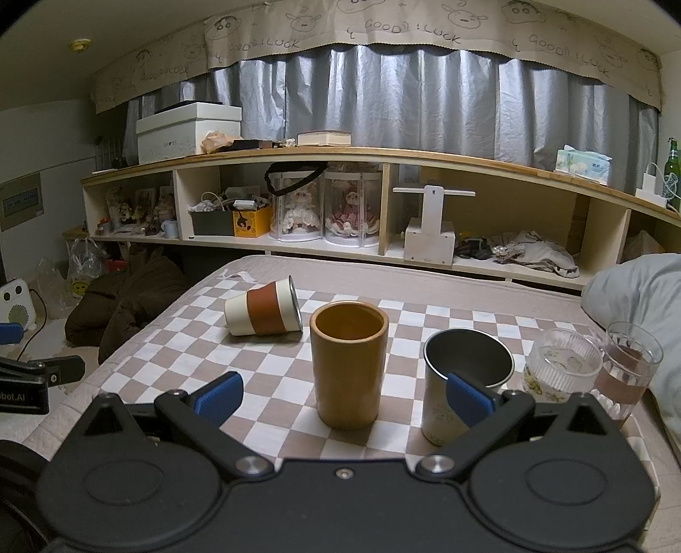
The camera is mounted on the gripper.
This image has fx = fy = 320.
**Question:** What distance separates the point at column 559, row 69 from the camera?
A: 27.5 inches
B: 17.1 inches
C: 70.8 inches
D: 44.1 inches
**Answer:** A

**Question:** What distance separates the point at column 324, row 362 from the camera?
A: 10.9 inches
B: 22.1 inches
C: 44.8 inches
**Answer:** A

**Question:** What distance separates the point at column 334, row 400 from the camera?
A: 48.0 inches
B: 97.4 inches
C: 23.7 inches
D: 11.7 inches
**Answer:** D

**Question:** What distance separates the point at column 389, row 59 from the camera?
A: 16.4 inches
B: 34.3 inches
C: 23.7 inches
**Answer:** B

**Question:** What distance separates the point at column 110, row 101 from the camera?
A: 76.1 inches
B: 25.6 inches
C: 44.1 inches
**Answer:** C

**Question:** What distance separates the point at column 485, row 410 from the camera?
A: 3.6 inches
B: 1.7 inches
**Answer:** A

